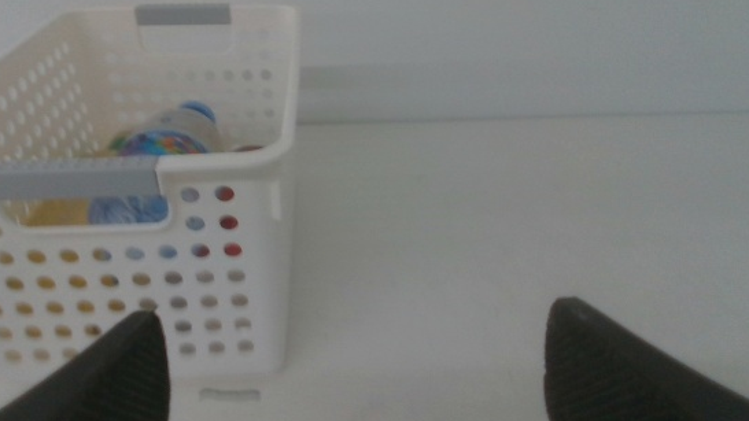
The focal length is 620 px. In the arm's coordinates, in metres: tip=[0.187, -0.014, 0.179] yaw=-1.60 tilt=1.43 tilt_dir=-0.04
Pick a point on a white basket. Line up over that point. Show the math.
White basket: at (240, 191)
Going straight down, the gripper lands: below the image
Error right in the image ≈ -0.043 m
Error up in the image ≈ 0.142 m
Image right, in the arm's axes = (cos(yaw), sin(yaw)) = (cos(-1.60), sin(-1.60)) = (-0.029, -1.000)
Image up, in the arm's axes = (-sin(yaw), cos(yaw)) = (1.000, -0.029)
Move = error right * image right + error up * image up = -0.043 * (-0.029, -1.000) + 0.142 * (1.000, -0.029) = (0.143, 0.039) m
Target = tip + move = (0.187, -0.014) + (0.143, 0.039) = (0.330, 0.025) m
Length of the move = sqrt(0.143^2 + 0.039^2) = 0.148 m
Lined up already (within 0.02 m)? 0.148 >= 0.02, so no
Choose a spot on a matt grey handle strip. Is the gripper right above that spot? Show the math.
Matt grey handle strip: at (183, 15)
Going straight down, the gripper lands: below the image
Error right in the image ≈ -0.117 m
Error up in the image ≈ 0.396 m
Image right, in the arm's axes = (cos(yaw), sin(yaw)) = (cos(-1.60), sin(-1.60)) = (-0.029, -1.000)
Image up, in the arm's axes = (-sin(yaw), cos(yaw)) = (1.000, -0.029)
Move = error right * image right + error up * image up = -0.117 * (-0.029, -1.000) + 0.396 * (1.000, -0.029) = (0.399, 0.106) m
Target = tip + move = (0.187, -0.014) + (0.399, 0.106) = (0.586, 0.092) m
Length of the move = sqrt(0.399^2 + 0.106^2) = 0.413 m
Lined up (within 0.02 m)? 0.413 >= 0.02, so no
